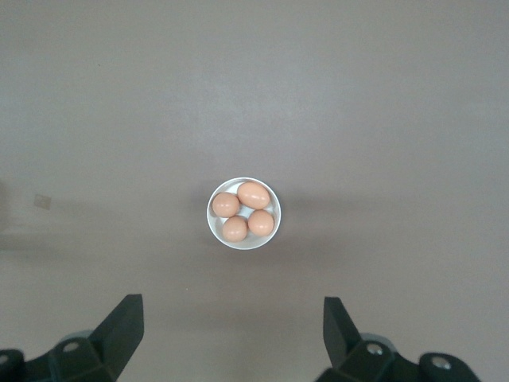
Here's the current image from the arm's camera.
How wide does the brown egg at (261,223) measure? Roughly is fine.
4 centimeters.
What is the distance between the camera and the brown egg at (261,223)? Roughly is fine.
50 centimeters.
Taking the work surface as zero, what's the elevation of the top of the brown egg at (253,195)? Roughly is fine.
4 centimeters.
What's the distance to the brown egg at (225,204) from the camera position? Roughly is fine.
49 centimeters.
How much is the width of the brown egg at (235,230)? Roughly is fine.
4 centimeters.
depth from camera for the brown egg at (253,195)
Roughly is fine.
50 centimeters.
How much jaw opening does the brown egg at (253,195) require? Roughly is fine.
5 centimeters.
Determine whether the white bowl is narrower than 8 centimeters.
Nope.
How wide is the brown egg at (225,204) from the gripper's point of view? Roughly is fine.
4 centimeters.
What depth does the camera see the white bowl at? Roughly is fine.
51 centimeters.
